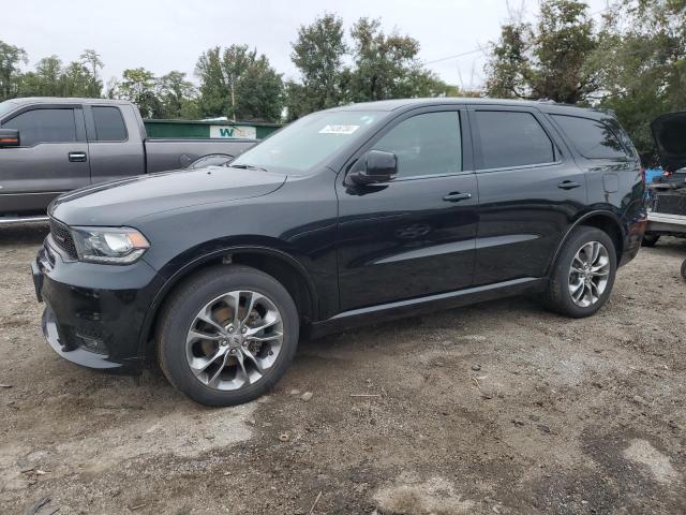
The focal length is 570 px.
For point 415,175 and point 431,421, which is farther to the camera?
point 415,175

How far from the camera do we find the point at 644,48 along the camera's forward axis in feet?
56.8

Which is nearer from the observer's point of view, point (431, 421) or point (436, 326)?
point (431, 421)

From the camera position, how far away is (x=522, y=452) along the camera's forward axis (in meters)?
2.79

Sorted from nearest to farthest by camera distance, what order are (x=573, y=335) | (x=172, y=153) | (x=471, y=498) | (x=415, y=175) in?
(x=471, y=498), (x=415, y=175), (x=573, y=335), (x=172, y=153)

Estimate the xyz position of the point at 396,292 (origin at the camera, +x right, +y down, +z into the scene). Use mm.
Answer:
(341, 224, 3650)

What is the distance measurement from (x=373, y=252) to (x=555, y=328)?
6.32 feet

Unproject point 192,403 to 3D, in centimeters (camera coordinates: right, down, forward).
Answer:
(-84, 82, 318)

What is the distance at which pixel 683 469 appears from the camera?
2691mm

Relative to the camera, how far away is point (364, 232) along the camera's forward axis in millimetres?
3430

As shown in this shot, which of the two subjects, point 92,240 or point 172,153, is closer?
point 92,240

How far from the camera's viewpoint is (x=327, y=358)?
383cm

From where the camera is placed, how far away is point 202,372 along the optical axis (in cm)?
303

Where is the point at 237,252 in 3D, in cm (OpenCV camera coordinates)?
(-57, -3, 304)

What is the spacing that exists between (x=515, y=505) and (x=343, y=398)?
1167 millimetres

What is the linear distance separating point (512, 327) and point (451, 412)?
158 centimetres

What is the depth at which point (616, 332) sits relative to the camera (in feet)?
14.7

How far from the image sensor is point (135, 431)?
289 cm

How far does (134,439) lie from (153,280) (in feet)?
2.61

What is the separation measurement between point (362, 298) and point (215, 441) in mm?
1234

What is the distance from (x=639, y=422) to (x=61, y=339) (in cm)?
315

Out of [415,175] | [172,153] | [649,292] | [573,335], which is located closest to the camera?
[415,175]

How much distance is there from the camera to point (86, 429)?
2908 mm
